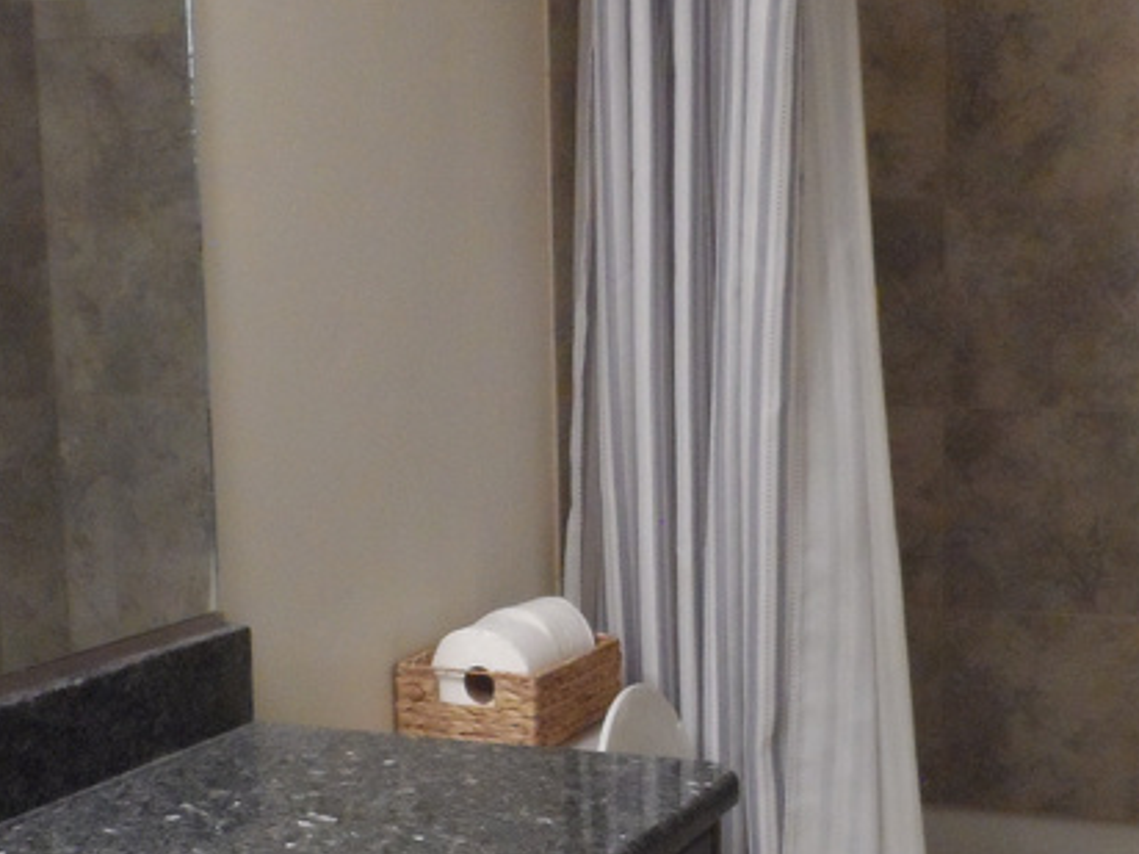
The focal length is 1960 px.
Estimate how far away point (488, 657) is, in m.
2.303
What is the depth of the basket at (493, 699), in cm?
240.8
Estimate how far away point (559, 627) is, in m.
2.394
